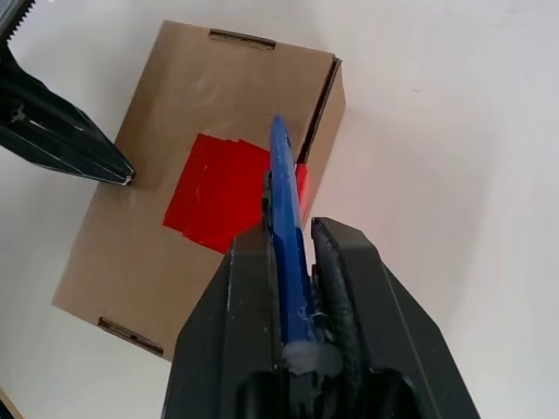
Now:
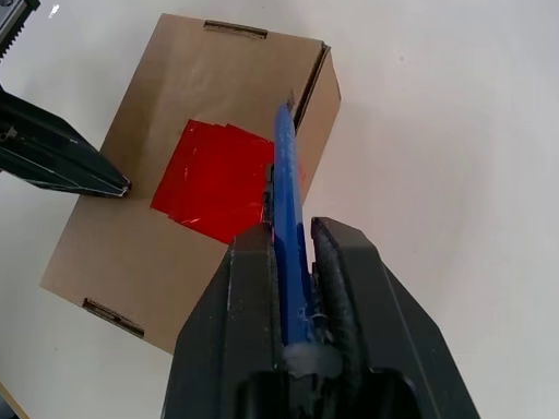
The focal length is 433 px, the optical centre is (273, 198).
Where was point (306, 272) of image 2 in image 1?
on the gripper
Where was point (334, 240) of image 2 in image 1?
on the gripper
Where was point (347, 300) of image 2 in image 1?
on the gripper
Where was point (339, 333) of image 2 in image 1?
on the gripper
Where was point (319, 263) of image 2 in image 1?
on the gripper
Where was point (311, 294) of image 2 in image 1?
on the gripper
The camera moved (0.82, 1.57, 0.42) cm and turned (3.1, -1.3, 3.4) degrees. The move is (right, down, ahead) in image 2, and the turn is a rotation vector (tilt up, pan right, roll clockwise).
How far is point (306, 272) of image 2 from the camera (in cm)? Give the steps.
Match in image 1: it moves with the camera, so can't triangulate
Estimated depth ~ 8.0 cm
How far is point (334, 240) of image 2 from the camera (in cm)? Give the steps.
Match in image 1: it moves with the camera, so can't triangulate
Estimated depth ~ 7.7 cm
